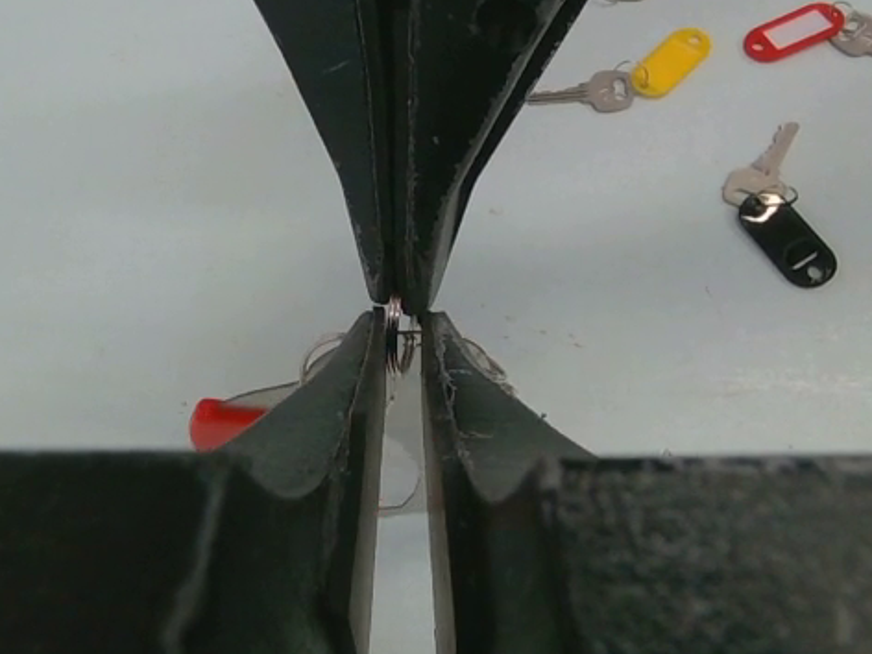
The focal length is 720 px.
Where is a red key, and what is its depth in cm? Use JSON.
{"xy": [811, 23], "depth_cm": 35.7}
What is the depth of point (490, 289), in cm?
33.7
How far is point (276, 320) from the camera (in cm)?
35.3
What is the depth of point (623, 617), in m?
0.03
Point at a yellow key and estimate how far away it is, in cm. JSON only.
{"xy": [680, 54], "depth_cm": 36.5}
